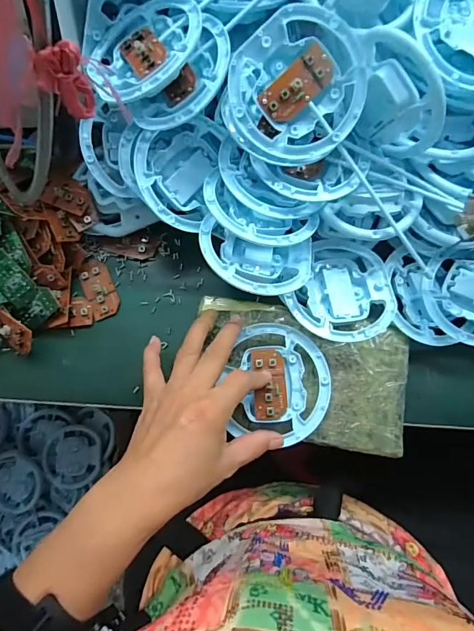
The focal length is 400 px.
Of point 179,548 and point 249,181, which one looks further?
point 179,548

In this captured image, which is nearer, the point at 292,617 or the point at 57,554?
the point at 292,617

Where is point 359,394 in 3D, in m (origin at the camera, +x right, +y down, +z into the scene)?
(0.114, 0.073, 0.377)

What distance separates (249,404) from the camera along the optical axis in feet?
1.180

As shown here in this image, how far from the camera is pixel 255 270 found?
34.6 centimetres

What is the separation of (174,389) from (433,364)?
262mm

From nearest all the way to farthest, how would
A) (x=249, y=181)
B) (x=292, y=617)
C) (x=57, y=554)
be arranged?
(x=292, y=617) < (x=57, y=554) < (x=249, y=181)

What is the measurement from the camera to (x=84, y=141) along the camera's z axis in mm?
345

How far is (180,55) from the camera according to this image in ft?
0.951

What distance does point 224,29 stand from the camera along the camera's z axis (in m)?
0.313

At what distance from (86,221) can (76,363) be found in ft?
0.461

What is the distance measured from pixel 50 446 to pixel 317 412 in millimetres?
570

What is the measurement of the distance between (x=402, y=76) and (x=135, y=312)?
12.15 inches

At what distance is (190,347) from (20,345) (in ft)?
0.559

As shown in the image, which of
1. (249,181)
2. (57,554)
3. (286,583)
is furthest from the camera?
(249,181)

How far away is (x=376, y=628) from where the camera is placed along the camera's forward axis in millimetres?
212

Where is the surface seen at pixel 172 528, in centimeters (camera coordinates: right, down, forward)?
(-6.8, 22.7, 44.4)

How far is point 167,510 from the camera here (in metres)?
0.284

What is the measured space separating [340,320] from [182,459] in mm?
182

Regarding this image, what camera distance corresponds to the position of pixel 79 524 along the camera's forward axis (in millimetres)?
281

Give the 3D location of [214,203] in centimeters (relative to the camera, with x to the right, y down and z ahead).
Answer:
(-1.9, -9.6, 33.8)

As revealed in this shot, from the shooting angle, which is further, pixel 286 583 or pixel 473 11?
pixel 473 11

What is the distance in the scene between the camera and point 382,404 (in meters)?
0.377
